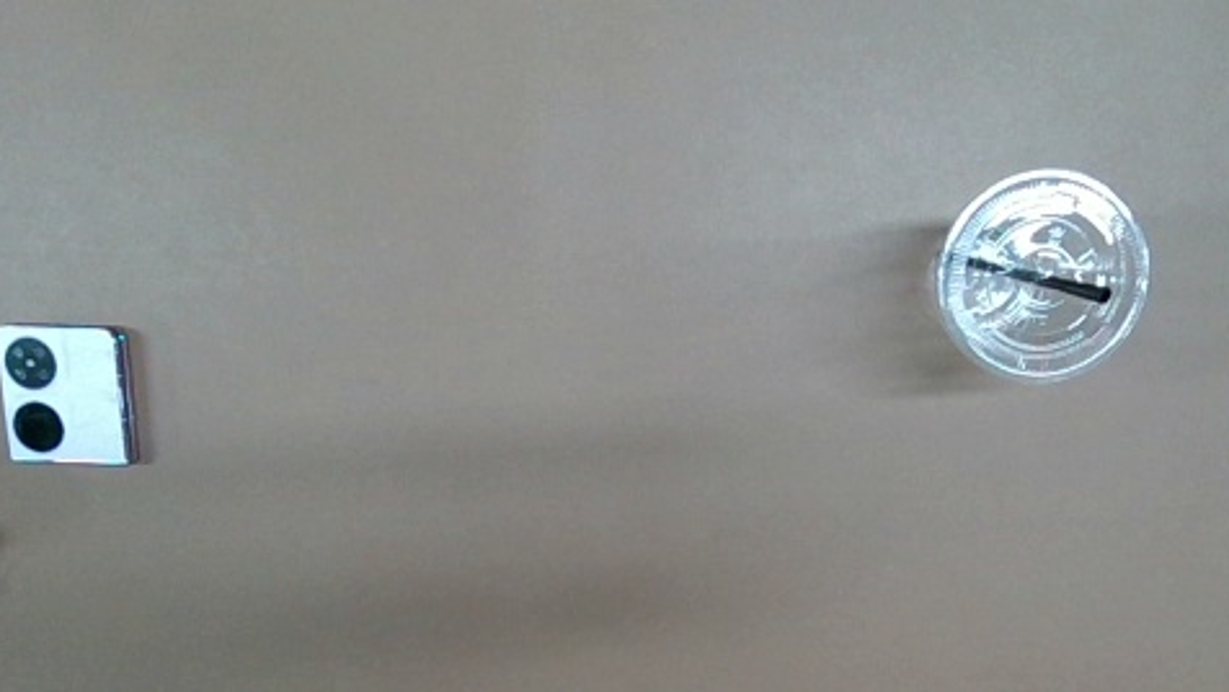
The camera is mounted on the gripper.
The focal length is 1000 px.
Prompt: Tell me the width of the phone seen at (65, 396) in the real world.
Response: 8.0 centimeters.

